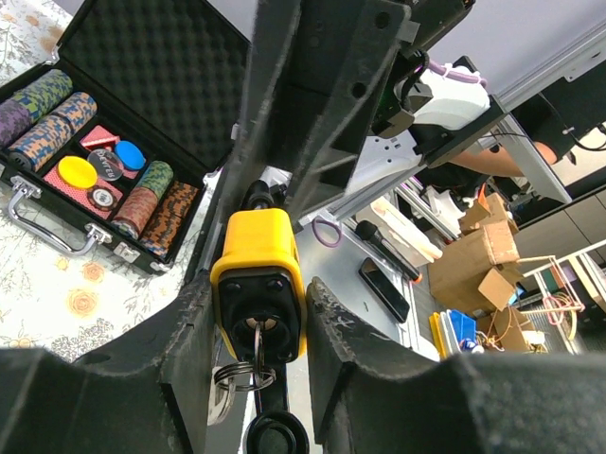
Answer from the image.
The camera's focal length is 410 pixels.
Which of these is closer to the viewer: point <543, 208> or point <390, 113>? point <390, 113>
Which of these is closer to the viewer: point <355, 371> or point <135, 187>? point <355, 371>
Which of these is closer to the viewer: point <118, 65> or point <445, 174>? point <118, 65>
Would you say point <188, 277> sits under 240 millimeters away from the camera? no
